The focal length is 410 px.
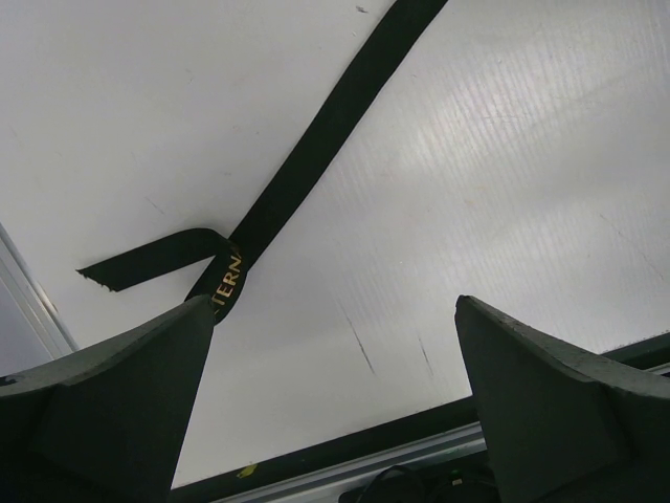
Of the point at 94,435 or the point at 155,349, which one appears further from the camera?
the point at 155,349

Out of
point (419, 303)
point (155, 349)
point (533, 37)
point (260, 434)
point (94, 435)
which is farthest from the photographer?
point (260, 434)

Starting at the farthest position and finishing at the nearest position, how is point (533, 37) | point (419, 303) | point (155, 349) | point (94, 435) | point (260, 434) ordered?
point (260, 434) > point (419, 303) > point (533, 37) > point (155, 349) > point (94, 435)

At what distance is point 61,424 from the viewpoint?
69 millimetres

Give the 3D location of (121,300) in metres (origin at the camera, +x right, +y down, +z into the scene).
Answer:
(-0.162, 0.032, 0.307)

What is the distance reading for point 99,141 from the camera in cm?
27.6

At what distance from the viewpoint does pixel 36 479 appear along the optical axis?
0.217ft

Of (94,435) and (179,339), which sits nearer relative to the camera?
(94,435)

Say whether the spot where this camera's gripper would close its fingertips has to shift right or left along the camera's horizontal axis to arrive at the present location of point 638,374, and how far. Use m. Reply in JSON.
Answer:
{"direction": "right", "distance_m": 0.060}

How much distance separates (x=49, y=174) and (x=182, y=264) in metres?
0.11

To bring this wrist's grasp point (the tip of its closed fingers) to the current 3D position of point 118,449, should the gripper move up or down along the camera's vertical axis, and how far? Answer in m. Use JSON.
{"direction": "down", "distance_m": 0.023}

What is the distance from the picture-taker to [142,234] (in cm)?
29.2

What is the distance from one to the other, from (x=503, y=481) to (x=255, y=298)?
217 mm

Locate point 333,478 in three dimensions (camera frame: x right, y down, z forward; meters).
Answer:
(-0.003, 0.181, 0.336)

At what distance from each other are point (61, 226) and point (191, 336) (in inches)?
9.21

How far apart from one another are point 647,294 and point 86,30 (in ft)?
1.32

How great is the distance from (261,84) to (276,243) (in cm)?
10.3

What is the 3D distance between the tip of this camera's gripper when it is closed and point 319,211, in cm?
13.5

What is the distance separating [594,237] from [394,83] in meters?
0.16

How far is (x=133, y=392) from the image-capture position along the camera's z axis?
9.2cm

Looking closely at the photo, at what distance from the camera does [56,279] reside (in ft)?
1.01

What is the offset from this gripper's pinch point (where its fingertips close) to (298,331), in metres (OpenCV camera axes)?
(-0.026, 0.037, 0.152)

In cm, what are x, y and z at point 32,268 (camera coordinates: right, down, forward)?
(-23.0, 0.8, 30.7)

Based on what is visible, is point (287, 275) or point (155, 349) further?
point (287, 275)

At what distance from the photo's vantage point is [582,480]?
0.07 meters

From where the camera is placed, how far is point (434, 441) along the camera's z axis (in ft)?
1.07

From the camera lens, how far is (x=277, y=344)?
12.03 inches
